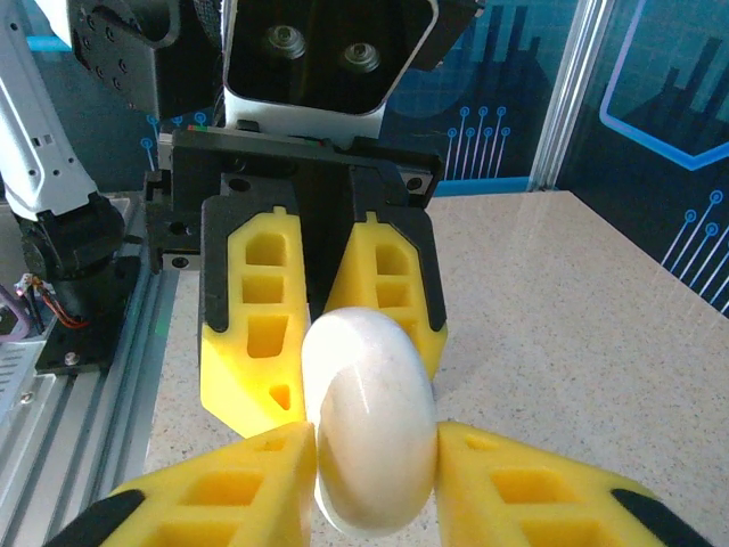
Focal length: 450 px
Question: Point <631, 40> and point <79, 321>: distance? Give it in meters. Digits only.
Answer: 0.880

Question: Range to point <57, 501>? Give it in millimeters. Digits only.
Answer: 353

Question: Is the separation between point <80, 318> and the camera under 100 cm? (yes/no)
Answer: Yes.

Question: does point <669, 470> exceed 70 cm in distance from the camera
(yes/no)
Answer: No.

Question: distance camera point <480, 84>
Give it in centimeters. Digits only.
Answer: 79.6

